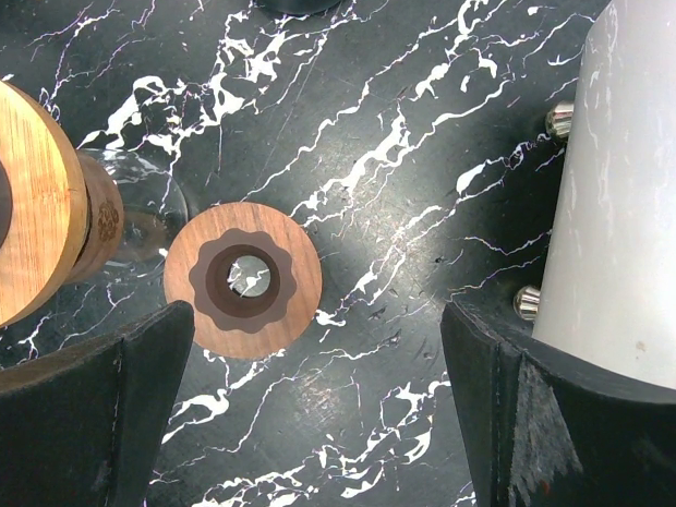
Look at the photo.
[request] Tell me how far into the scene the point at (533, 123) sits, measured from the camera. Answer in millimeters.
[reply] approx. 297 millimeters
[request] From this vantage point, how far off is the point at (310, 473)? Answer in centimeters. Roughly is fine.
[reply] approx. 31 centimeters
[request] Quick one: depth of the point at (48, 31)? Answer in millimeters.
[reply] approx. 288 millimeters
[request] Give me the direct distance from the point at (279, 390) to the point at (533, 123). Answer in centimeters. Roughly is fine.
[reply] approx. 26 centimeters
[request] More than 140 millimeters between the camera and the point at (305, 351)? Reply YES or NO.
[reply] YES
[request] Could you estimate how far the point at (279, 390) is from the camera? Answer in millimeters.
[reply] approx. 303 millimeters
